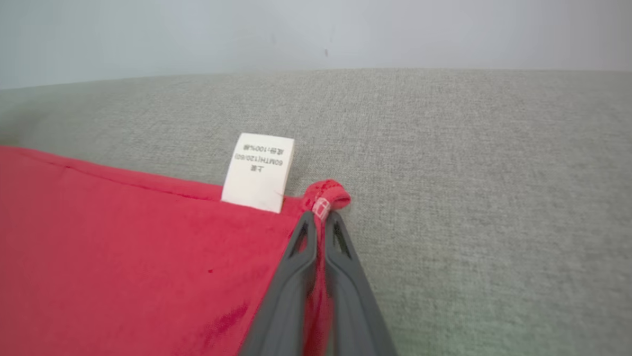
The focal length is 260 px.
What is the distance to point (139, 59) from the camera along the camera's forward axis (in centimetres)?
55.6

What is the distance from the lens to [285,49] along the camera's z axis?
0.470 m

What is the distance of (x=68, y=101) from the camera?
259 millimetres

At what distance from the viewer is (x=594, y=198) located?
3.80 inches

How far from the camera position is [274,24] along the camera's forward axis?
443 millimetres

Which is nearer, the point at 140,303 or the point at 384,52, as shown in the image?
the point at 140,303

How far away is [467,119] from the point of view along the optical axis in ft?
0.471

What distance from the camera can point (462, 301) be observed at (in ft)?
0.253

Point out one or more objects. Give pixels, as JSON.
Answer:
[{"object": "label", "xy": [258, 171]}]

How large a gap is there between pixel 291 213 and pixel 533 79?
18.6 cm

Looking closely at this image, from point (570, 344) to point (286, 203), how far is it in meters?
0.105

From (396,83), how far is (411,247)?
0.441 ft

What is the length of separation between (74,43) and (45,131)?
0.523 metres

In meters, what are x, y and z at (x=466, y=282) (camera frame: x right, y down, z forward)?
(0.050, 0.035, 0.081)

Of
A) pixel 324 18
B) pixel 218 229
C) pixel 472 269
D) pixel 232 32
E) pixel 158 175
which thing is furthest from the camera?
pixel 232 32

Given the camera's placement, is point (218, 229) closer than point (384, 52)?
Yes

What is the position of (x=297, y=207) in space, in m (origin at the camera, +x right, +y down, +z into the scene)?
(-0.008, 0.012, 0.108)

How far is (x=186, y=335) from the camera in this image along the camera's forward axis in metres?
0.078
